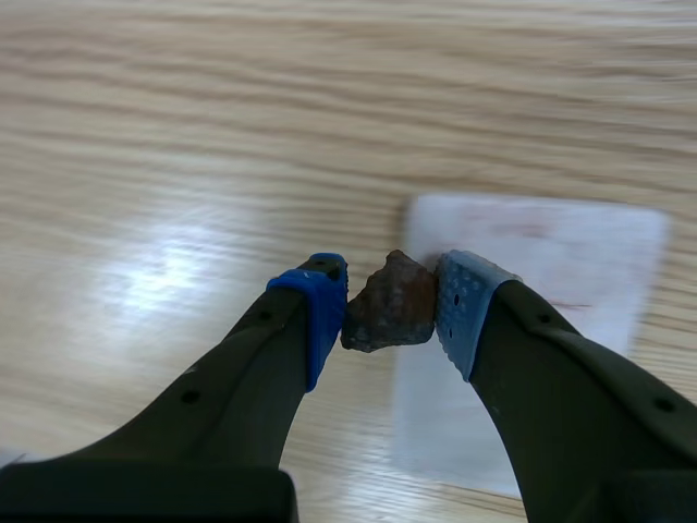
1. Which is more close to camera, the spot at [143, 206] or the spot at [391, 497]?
spot at [143, 206]
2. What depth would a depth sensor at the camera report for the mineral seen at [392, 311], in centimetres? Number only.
12.8
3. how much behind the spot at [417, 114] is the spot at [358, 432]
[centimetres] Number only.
5.0
